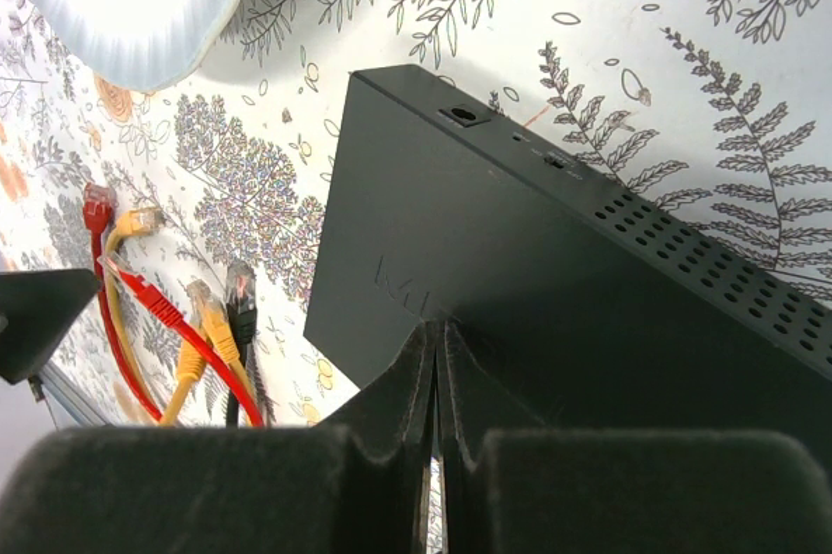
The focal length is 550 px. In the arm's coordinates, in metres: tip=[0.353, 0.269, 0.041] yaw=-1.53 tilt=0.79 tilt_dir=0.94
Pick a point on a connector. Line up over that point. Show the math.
Connector: at (100, 202)
Spot straight below the gripper: (494, 297)
Error right in the picture: about -0.285 m
Error up in the picture: about -0.022 m (measured in the arm's xy plane; from this camera angle, the point appears above the landing spot)
Picture right, in the arm's axes = (cos(yaw), sin(yaw)) = (cos(-1.53), sin(-1.53)) = (0.041, -0.999)
Picture up, in the arm's axes = (-sin(yaw), cos(yaw)) = (0.999, 0.041)
Move = error right * picture right + error up * picture up = -0.285 * (0.041, -0.999) + (-0.022) * (0.999, 0.041) = (-0.034, 0.284) m
Target = tip + move = (0.353, 0.269) + (-0.034, 0.284) = (0.319, 0.553) m
Distance to move = sqrt((-0.034)^2 + 0.284^2) = 0.286 m
Already lined up (within 0.02 m)? 0.286 >= 0.02, so no
